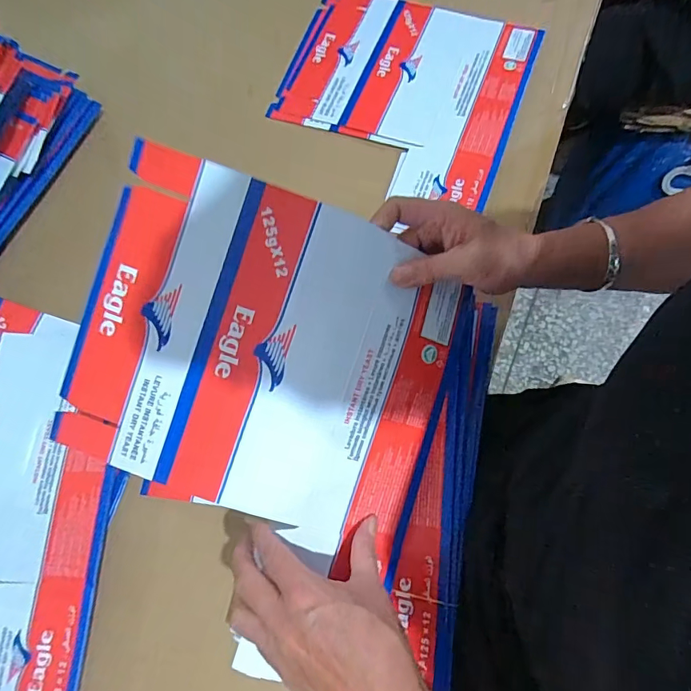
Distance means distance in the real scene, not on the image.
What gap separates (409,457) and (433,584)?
0.105m

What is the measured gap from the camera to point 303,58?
615mm

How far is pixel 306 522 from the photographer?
1.144 feet

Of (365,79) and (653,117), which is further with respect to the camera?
(653,117)

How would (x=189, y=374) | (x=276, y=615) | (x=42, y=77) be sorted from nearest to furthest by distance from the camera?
(x=276, y=615), (x=189, y=374), (x=42, y=77)

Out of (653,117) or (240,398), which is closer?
(240,398)

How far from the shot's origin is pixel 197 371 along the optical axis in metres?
0.332

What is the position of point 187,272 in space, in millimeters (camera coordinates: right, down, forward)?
(-115, -53, 329)

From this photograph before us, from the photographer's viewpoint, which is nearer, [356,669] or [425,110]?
[356,669]

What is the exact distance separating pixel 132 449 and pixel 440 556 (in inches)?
10.17

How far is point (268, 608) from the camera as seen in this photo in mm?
297

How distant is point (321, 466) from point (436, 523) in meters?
0.114

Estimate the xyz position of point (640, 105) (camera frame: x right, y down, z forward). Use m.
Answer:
(0.517, -0.422, 0.793)

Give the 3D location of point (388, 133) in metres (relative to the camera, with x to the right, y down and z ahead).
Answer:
(0.053, -0.262, 0.557)

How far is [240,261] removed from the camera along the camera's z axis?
1.080 feet

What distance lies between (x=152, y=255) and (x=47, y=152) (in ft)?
1.124

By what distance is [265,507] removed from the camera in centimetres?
34.2

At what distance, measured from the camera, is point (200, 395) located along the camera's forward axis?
335 millimetres

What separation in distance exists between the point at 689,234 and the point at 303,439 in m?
0.329

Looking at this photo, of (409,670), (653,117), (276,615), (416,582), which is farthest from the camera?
(653,117)

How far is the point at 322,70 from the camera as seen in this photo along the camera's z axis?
0.608m

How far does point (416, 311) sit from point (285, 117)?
0.376 metres

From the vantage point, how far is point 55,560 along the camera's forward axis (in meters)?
0.404
